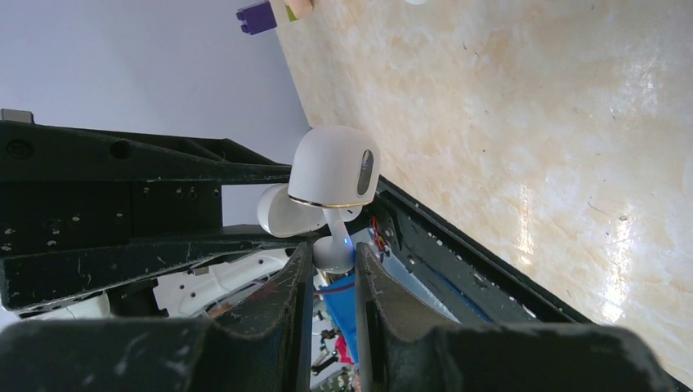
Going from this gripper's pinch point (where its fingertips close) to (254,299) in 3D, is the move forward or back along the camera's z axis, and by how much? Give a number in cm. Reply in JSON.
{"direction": "back", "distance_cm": 6.3}

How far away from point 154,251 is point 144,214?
1.38 inches

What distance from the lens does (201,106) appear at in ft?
2.354

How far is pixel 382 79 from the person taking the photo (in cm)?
36.0

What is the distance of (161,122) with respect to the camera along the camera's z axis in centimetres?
69.9

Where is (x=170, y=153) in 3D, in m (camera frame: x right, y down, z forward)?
(-0.075, -0.019, 0.150)

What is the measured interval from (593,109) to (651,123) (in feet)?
0.085

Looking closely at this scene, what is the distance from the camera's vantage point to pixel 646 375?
0.102ft

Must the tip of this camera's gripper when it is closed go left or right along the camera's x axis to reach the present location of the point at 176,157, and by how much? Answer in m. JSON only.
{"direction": "left", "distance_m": 0.069}

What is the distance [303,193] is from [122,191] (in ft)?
0.320

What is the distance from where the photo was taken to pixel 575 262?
0.228 m

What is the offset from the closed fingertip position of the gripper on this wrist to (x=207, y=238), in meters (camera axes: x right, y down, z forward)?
(-0.057, -0.003, 0.004)

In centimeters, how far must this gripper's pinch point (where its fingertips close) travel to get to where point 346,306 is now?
76.7

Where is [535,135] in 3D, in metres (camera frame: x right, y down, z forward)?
(0.115, -0.038, 0.213)

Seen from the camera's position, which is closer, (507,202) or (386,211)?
(507,202)

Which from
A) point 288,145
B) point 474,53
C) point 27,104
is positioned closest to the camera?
point 474,53

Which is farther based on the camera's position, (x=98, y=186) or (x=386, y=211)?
(x=386, y=211)

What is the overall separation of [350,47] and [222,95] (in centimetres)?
42.3

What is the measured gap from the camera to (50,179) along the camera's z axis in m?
0.136

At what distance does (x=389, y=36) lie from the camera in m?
0.311

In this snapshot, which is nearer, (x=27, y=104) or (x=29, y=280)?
(x=29, y=280)

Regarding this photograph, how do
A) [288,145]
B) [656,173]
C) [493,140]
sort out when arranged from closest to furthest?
[656,173]
[493,140]
[288,145]

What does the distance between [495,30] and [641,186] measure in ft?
0.373

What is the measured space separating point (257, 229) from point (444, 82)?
0.189m

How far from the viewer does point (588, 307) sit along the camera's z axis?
236mm

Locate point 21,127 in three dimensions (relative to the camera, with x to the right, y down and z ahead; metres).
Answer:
(-0.122, -0.026, 0.131)

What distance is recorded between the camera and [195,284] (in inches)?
18.93
